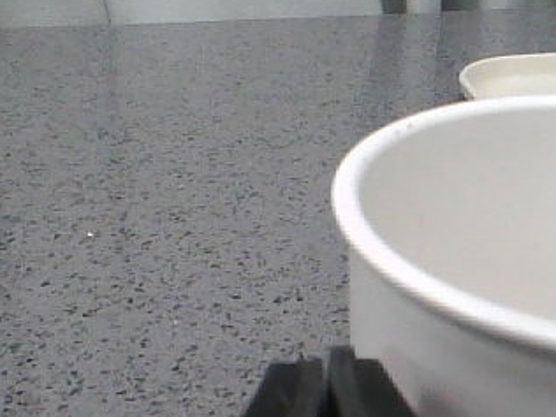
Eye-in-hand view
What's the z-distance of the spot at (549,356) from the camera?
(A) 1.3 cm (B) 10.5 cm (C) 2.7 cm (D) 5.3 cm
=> (B) 10.5 cm
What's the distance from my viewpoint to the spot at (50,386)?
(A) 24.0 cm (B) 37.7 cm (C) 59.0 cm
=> (A) 24.0 cm
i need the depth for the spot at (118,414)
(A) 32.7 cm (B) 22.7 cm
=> (B) 22.7 cm
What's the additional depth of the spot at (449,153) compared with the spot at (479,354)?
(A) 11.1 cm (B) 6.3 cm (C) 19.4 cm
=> (B) 6.3 cm
